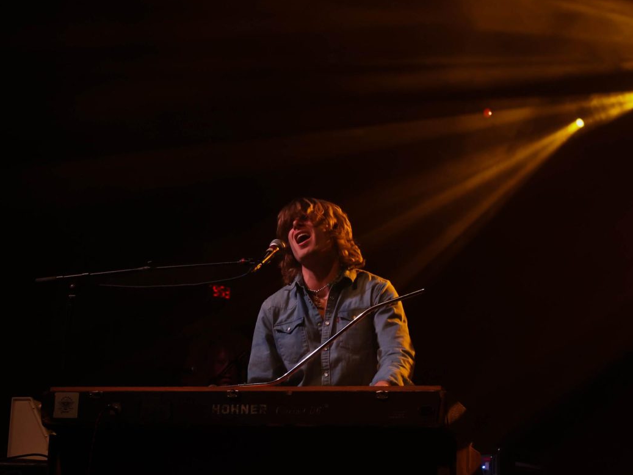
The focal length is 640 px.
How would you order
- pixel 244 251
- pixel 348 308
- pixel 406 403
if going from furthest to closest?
pixel 244 251
pixel 348 308
pixel 406 403

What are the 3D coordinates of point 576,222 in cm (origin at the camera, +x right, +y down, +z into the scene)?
(233, -13, 573)

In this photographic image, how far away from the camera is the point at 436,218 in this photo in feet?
20.1

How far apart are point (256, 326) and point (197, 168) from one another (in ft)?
10.2

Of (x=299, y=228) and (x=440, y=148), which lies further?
(x=440, y=148)

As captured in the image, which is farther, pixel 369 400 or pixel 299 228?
pixel 299 228

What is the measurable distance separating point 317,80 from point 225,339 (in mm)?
2623

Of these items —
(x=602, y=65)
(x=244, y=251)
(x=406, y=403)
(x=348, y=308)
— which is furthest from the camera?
(x=244, y=251)

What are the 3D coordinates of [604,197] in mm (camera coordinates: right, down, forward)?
(2558, -356, 5705)

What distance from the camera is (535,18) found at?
4703 mm

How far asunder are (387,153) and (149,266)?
3643 millimetres

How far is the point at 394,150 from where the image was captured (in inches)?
229

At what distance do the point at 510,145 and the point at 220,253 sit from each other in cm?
296

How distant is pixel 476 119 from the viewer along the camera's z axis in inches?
225

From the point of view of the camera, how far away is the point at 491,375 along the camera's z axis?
5859 millimetres

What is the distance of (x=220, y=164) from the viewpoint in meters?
5.73

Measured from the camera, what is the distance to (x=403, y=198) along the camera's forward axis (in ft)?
20.0

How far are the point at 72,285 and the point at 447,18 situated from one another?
3.32 m

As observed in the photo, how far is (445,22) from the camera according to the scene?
4.68m

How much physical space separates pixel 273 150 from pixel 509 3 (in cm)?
228

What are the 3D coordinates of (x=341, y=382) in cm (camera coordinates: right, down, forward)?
(10, 58, 254)

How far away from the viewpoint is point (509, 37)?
4.95m

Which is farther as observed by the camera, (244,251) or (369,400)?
(244,251)
